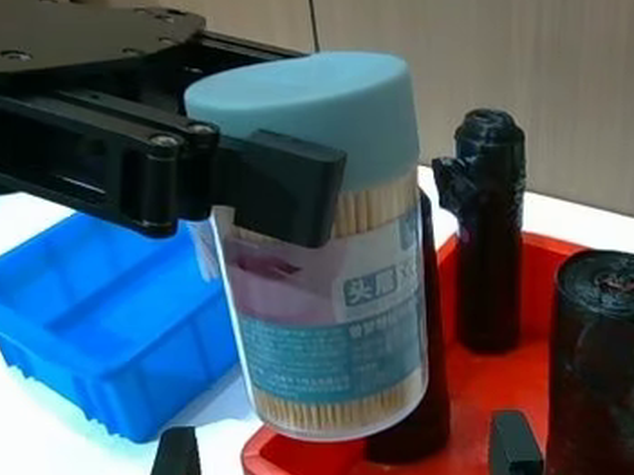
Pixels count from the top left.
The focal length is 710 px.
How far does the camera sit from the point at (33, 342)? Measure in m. around 0.438m
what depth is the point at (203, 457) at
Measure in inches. around 17.2in
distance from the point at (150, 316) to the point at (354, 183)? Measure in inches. around 17.6in
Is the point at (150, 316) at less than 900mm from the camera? yes
